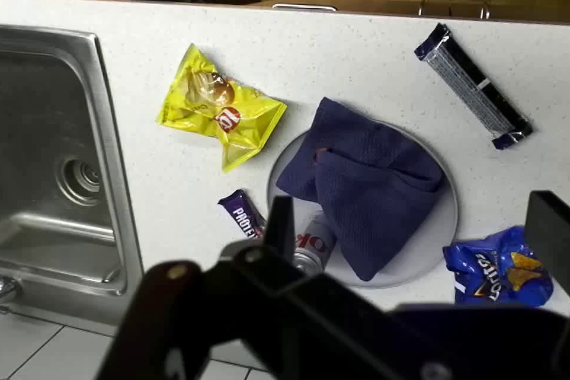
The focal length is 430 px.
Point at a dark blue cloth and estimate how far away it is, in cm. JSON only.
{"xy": [361, 170], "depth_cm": 53.6}
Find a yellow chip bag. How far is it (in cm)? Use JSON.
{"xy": [213, 108], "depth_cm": 55.7}
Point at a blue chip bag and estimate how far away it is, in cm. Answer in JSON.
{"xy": [495, 265], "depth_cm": 55.3}
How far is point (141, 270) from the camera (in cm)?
76.3
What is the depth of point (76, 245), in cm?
89.4
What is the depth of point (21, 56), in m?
0.79
